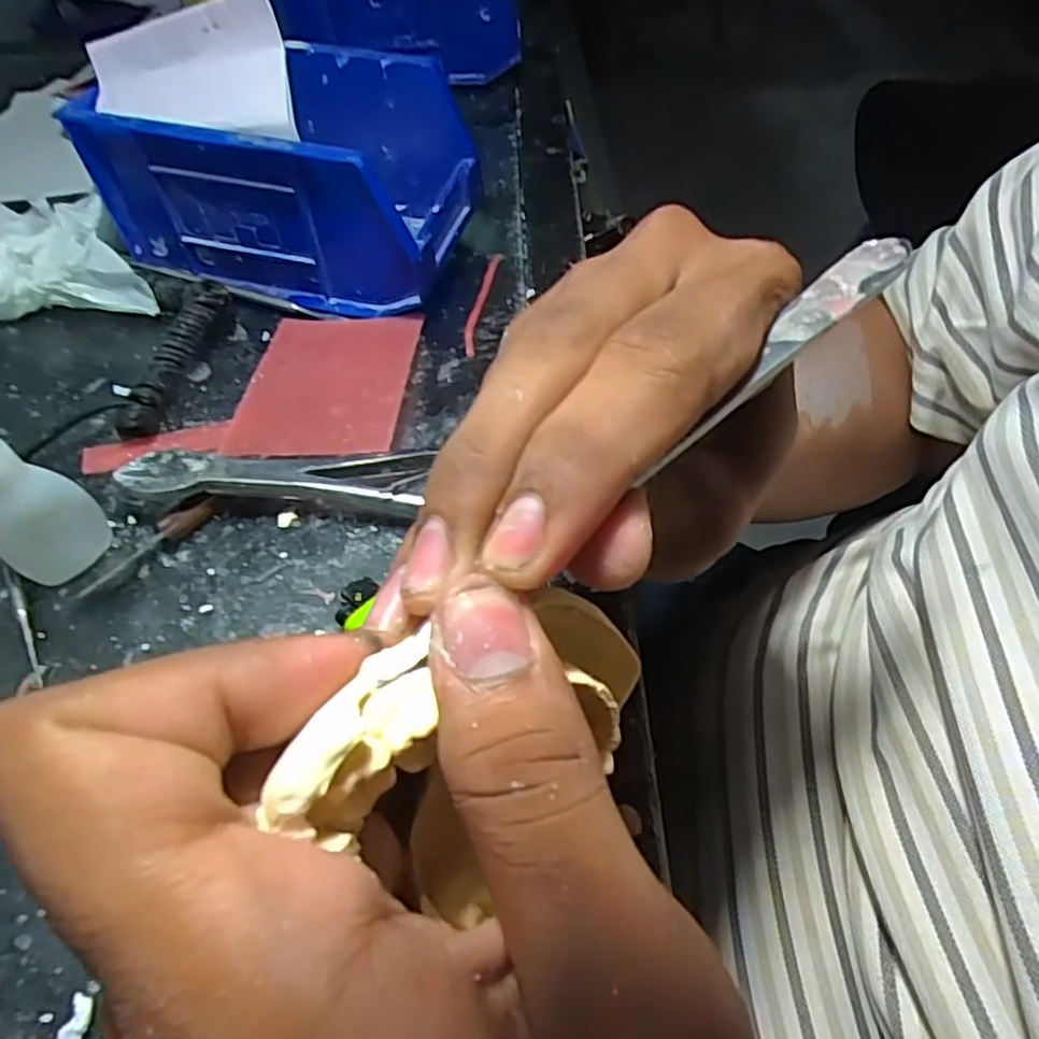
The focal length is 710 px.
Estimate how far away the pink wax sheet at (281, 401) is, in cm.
33.4
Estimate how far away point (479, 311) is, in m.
0.371
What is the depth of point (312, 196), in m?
0.326
